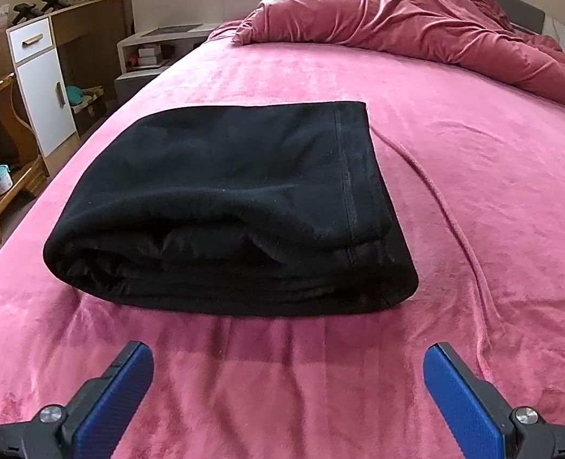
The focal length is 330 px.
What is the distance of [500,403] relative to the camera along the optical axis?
0.219 feet

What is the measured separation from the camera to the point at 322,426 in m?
0.197

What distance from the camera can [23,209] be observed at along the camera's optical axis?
1.093 meters

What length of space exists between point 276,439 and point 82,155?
1.690 ft

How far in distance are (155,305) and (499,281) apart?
321 mm

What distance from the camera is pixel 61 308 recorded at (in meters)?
0.255

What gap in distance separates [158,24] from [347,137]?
1.871 metres

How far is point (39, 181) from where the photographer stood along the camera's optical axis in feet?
3.845

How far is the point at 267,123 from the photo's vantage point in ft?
1.088

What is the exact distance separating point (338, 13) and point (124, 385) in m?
1.124

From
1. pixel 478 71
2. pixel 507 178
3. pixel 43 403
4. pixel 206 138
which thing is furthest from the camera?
pixel 478 71

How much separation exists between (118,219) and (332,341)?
18.3 centimetres

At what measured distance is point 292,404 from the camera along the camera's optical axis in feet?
0.684

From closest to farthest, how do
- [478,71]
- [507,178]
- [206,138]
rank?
[206,138] < [507,178] < [478,71]

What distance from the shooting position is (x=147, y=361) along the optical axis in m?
0.105

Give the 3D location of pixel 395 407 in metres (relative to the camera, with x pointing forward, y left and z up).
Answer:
(0.203, -0.081, -0.127)

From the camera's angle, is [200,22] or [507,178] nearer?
[507,178]

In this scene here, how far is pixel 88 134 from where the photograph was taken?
1573mm

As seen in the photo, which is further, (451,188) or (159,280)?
(451,188)

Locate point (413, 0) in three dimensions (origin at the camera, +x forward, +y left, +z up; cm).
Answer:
(91.1, -46.3, 83.0)

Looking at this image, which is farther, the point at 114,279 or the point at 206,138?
the point at 206,138

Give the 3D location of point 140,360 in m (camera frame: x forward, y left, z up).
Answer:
(0.099, 0.049, -0.044)

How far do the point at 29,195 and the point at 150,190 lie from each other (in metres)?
1.404
